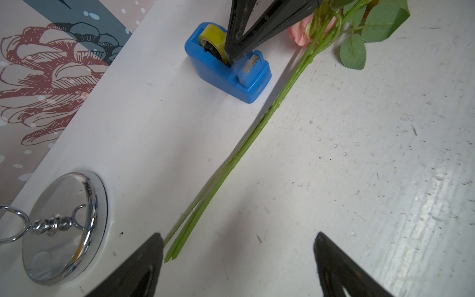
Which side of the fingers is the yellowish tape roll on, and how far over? left: 0.028 meters
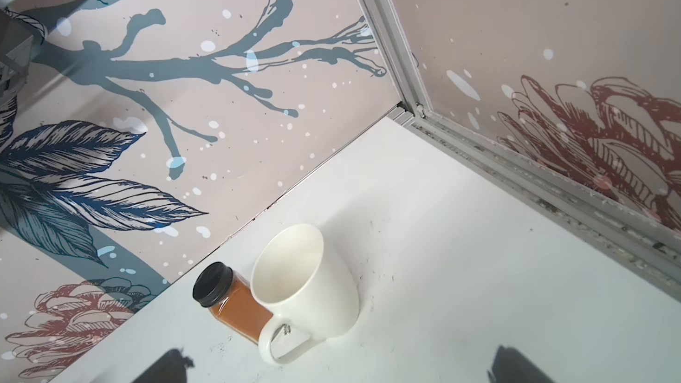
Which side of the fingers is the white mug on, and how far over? left: 0.023 meters
